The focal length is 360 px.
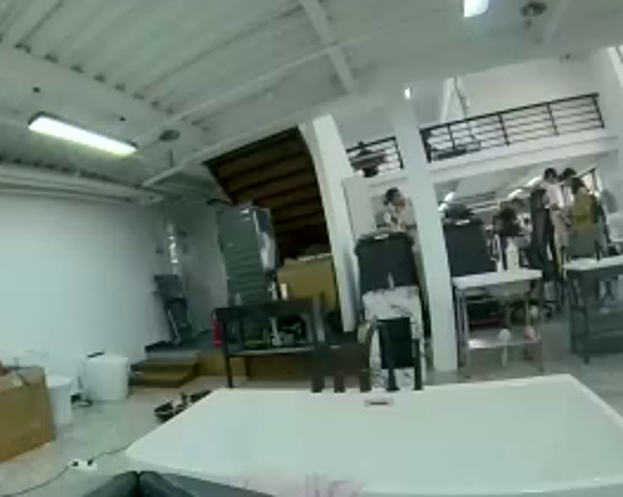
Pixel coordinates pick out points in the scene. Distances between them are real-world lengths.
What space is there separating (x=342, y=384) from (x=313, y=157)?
126.23 inches

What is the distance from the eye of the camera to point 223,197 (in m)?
6.129

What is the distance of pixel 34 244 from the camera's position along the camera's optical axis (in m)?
3.046

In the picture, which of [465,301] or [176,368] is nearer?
[465,301]

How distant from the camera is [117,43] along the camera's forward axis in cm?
218.5

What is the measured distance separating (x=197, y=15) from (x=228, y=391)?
2.414m

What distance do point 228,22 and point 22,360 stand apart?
11.182 ft

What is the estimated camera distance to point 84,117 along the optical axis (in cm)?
282.1

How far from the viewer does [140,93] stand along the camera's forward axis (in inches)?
114.59

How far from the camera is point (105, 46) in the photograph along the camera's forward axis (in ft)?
7.053

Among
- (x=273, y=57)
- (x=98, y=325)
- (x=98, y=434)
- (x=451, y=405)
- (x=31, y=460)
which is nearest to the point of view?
(x=451, y=405)

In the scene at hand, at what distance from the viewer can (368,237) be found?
3.961 metres

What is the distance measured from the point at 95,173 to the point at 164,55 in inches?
84.89

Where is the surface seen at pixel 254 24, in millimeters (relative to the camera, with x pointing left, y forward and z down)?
(297, 2582, -1679)

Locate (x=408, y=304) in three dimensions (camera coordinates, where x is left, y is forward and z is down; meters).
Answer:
(-0.803, 3.134, 0.435)

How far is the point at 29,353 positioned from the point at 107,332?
127.1cm

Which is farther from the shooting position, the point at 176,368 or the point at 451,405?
the point at 176,368

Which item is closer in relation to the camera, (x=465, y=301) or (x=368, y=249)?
(x=465, y=301)

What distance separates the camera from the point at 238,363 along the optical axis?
153.89 inches

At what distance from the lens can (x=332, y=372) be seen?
3.675 meters

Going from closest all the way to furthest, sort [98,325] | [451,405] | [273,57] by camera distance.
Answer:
[451,405] → [273,57] → [98,325]

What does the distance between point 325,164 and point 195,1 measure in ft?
8.012

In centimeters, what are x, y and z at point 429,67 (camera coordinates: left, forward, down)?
(-122.0, 359.6, -170.3)
